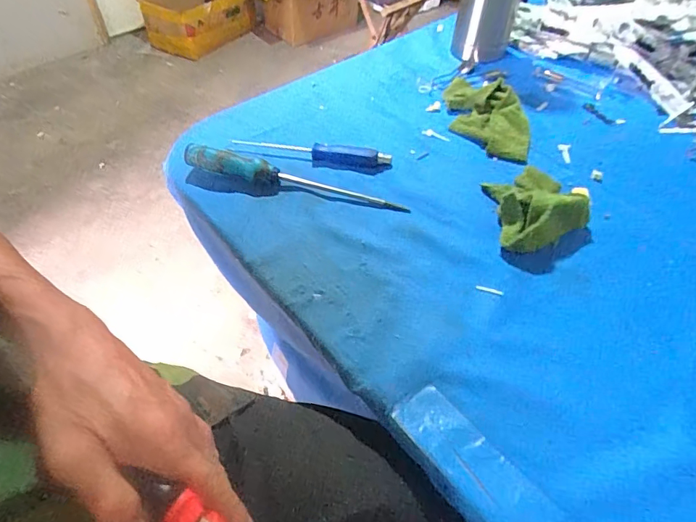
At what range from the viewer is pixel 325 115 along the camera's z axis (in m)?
0.583

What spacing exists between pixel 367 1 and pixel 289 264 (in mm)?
1651

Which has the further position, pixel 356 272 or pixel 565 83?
pixel 565 83

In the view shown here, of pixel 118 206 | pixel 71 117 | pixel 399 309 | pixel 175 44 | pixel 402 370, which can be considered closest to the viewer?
pixel 402 370

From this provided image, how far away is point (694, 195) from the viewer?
49.9cm

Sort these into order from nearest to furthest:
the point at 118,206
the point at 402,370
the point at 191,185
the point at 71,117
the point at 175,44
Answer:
1. the point at 402,370
2. the point at 191,185
3. the point at 118,206
4. the point at 71,117
5. the point at 175,44

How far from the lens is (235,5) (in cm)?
199.8

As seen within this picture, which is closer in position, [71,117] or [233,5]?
[71,117]

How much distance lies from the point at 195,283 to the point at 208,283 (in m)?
0.036

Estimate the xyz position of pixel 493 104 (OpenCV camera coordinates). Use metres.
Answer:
(0.176, -0.192, 0.570)

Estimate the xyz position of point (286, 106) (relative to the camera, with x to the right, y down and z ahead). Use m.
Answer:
(-0.084, -0.208, 0.605)

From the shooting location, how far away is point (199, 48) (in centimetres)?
186.9

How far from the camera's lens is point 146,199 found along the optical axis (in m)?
1.399

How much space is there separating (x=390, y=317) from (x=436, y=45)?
0.500 metres

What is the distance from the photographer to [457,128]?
1.853 feet

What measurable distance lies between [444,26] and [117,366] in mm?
717

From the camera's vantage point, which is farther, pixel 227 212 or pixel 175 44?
pixel 175 44

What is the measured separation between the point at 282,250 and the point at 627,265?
0.318 metres

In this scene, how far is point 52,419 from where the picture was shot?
0.232m

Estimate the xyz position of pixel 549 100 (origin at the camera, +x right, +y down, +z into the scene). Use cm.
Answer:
(26.1, -21.0, 61.5)

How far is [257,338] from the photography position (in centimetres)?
108.0

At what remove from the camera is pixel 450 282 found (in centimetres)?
41.5

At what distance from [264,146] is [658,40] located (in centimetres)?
52.9
